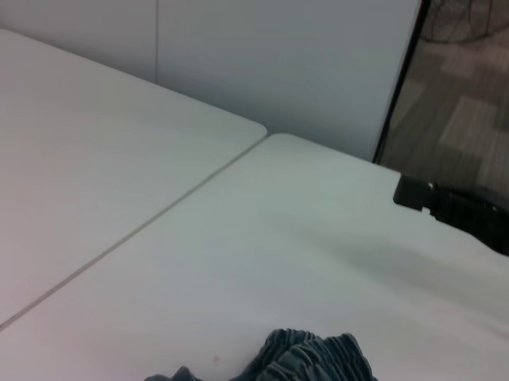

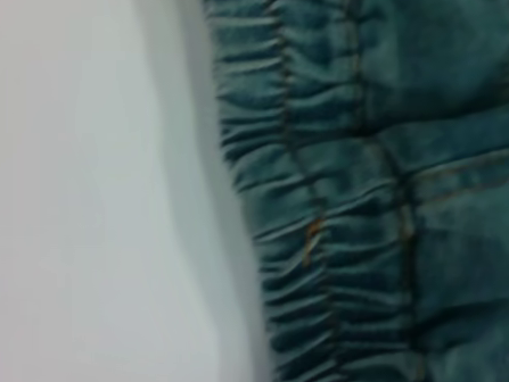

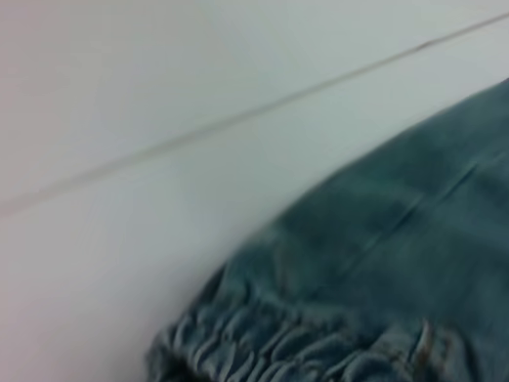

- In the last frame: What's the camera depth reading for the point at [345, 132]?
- Roughly 42.7 centimeters.
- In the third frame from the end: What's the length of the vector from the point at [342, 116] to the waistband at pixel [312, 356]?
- approx 44.5 centimeters
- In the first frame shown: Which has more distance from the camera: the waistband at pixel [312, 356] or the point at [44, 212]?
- The point at [44, 212] is further.
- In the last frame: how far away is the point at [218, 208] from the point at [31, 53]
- Somewhere around 20.6 centimeters.
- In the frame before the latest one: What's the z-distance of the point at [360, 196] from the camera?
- About 18.8 centimeters from the camera.
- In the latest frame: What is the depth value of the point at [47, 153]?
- Somewhere near 38.5 centimeters.
